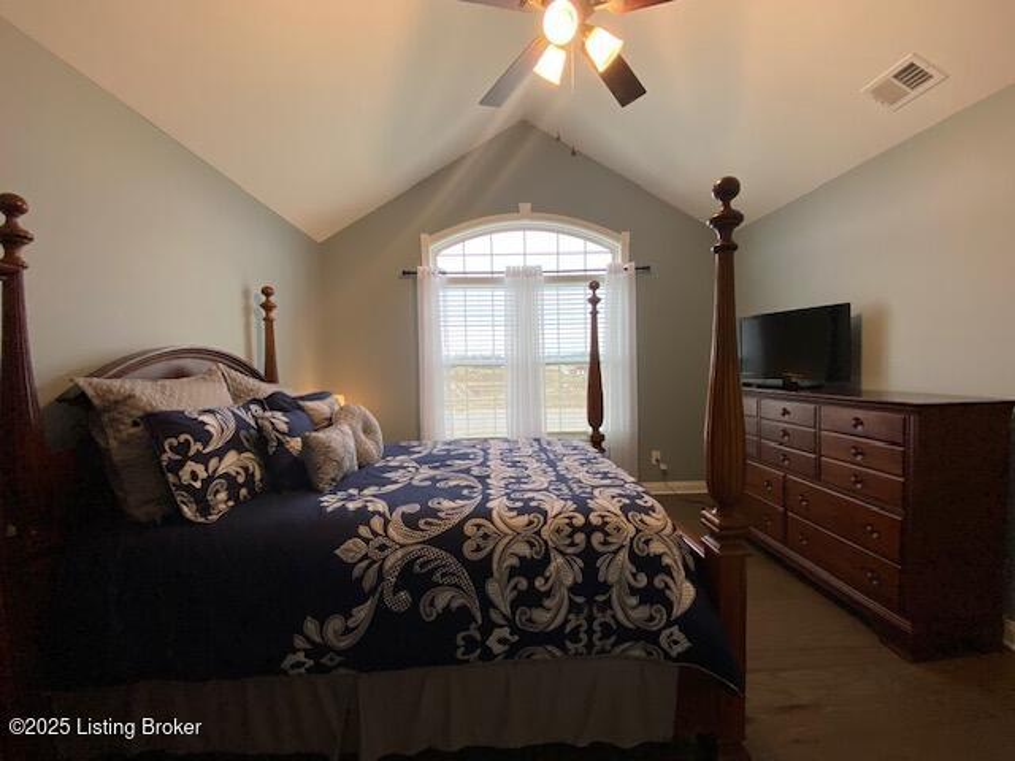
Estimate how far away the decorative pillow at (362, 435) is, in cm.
209.8
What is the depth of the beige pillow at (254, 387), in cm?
198.1
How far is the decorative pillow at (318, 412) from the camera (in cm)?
205.3
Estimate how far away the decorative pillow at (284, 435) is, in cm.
155.8
